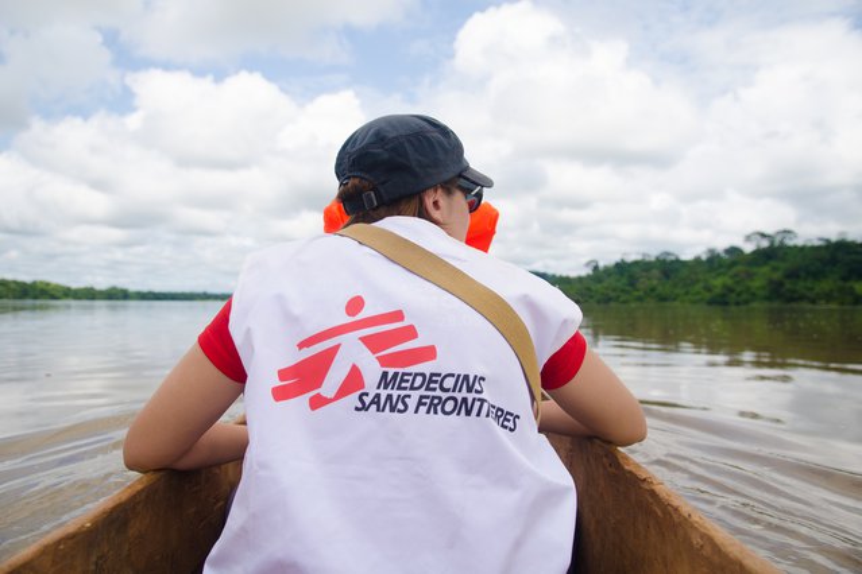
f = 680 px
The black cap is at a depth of 1.029 metres.
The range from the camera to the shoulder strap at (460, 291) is 0.883 metres.
